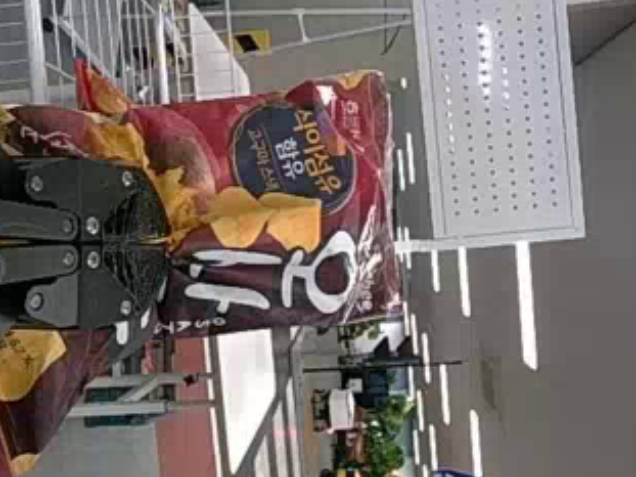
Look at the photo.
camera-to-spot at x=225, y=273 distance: 21.8 cm
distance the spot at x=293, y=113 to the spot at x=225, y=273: 9.2 cm
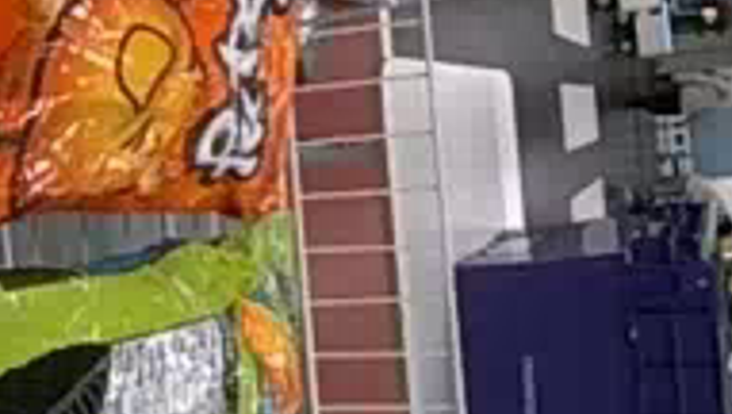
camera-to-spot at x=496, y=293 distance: 104.1 cm
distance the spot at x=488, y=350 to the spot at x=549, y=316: 9.6 cm
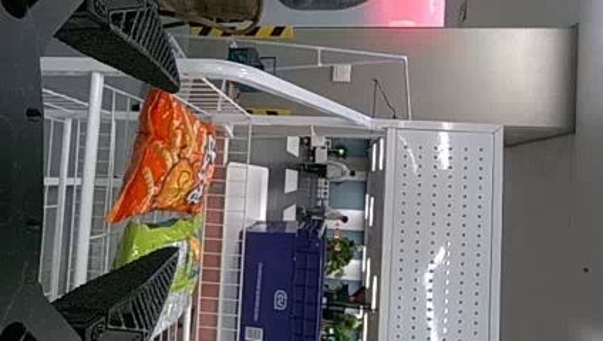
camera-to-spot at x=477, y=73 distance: 209.5 cm
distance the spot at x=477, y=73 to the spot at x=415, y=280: 205.5 cm
